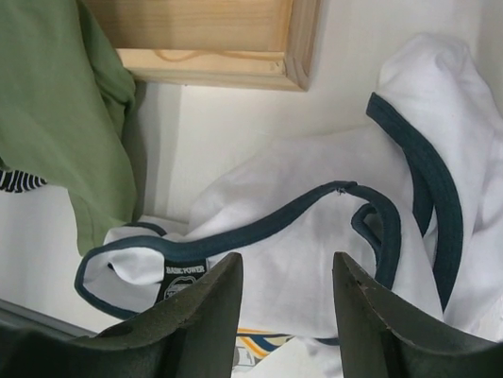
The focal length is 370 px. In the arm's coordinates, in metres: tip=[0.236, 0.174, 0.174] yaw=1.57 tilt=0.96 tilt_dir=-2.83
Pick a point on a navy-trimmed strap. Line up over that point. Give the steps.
Navy-trimmed strap: pixel (421, 154)
Spot straight below the gripper: (352, 241)
Gap right in the image ≈ 0.043 m
Gap up in the image ≈ 0.058 m
Image right, in the arm's axes = (cos(yaw), sin(yaw)) = (cos(1.57), sin(1.57)) = (0.001, 1.000)
Image up, in the arm's axes = (-sin(yaw), cos(yaw)) = (-1.000, 0.001)
Move = gap right × image right + gap up × image up = 0.043 × (0.001, 1.000) + 0.058 × (-1.000, 0.001) = (-0.058, 0.043) m
New position = tip + move = (0.236, 0.174) + (-0.058, 0.043) = (0.178, 0.217) m
Length of the move = √((-0.058)² + 0.043²) = 0.072 m
Lined up before the move (within 0.02 m)? 0.072 ≥ 0.02, so no
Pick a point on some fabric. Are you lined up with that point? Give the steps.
Fabric: pixel (64, 88)
Spot straight below the gripper: (352, 241)
Gap right in the image ≈ -0.251 m
Gap up in the image ≈ 0.129 m
Image right, in the arm's axes = (cos(yaw), sin(yaw)) = (cos(1.57), sin(1.57)) = (0.001, 1.000)
Image up, in the arm's axes = (-sin(yaw), cos(yaw)) = (-1.000, 0.001)
Move = gap right × image right + gap up × image up = -0.251 × (0.001, 1.000) + 0.129 × (-1.000, 0.001) = (-0.129, -0.251) m
New position = tip + move = (0.236, 0.174) + (-0.129, -0.251) = (0.107, -0.077) m
Length of the move = √((-0.129)² + (-0.251)²) = 0.282 m
Lined up (within 0.02 m)? 0.282 ≥ 0.02, so no
